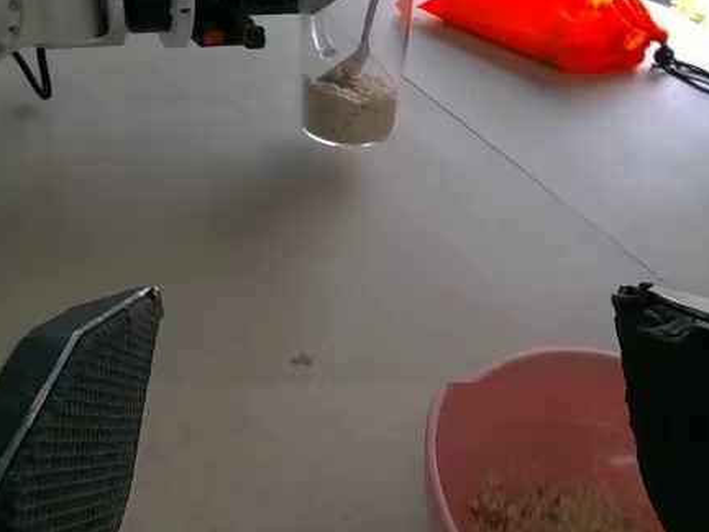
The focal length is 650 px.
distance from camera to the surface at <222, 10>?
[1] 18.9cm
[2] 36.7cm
2
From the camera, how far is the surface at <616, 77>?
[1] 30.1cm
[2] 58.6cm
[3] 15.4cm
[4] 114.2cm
2
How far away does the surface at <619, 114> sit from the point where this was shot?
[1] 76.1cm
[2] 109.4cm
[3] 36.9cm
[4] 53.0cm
4
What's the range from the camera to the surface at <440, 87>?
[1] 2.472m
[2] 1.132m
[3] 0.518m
3
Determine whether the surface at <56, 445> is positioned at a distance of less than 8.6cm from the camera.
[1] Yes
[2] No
1
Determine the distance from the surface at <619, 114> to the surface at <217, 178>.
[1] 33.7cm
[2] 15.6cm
1
